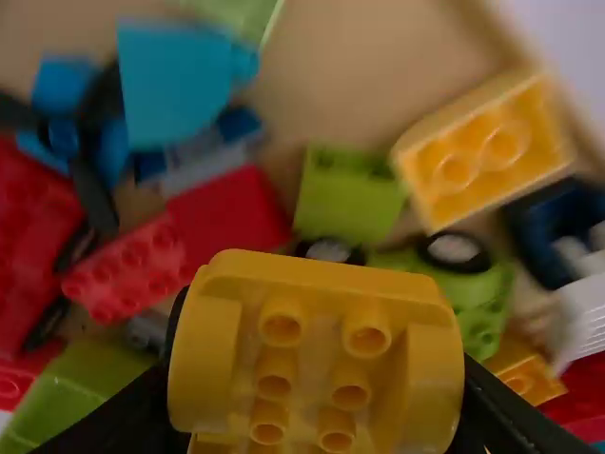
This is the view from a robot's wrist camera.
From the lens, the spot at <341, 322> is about 6.9 cm away.
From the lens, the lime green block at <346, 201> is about 12.1 cm away.
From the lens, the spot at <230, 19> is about 10.1 cm away.
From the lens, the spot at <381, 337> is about 6.9 cm away.
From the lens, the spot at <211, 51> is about 9.9 cm away.
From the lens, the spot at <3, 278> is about 13.9 cm away.
